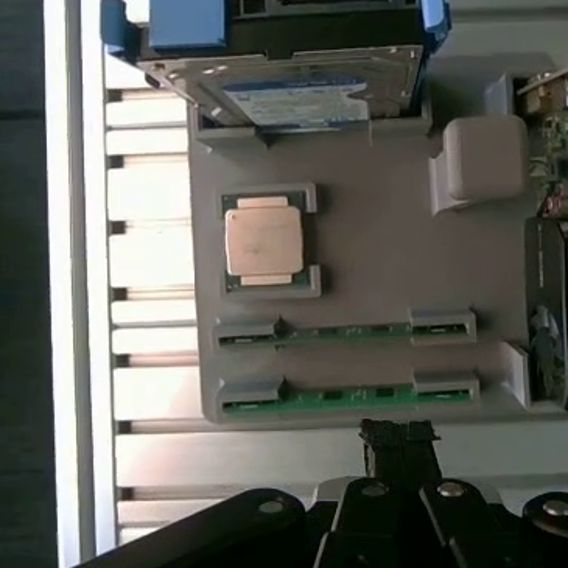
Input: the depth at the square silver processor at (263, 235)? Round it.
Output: The camera sees the square silver processor at (263, 235) at a depth of 14 in.
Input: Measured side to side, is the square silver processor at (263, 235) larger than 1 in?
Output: Yes
